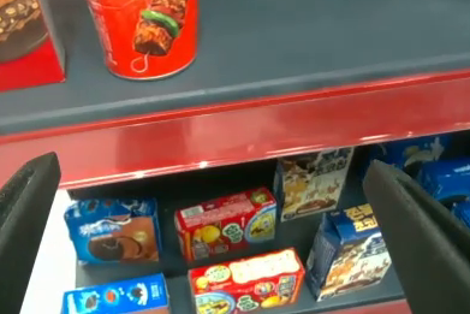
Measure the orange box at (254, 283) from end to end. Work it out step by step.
Actual size ≈ 15.1 cm
Opposite edges: (195, 296), (304, 273)
Size in the image = sqrt((304 - 195)^2 + (296 - 273)^2) = 111 px
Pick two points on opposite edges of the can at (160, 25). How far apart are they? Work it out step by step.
Actual size ≈ 6.5 cm
Opposite edges: (96, 25), (197, 25)
Size in the image = 197 - 96 = 101 px
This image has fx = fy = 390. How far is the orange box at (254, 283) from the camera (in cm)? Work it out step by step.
Distance from the camera = focal length * actual size / size in the image = 390 * 15.1 / 111 = 53.1 cm
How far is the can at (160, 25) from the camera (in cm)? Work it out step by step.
Distance from the camera = focal length * actual size / size in the image = 390 * 6.5 / 101 = 25.1 cm
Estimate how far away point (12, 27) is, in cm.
23.9
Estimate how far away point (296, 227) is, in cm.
66.7
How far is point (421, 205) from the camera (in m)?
0.10
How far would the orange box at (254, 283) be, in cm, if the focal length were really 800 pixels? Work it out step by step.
Distance from the camera = focal length * actual size / size in the image = 800 * 15.1 / 111 = 108.8 cm
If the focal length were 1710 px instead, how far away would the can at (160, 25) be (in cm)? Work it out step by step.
Distance from the camera = focal length * actual size / size in the image = 1710 * 6.5 / 101 = 110.0 cm
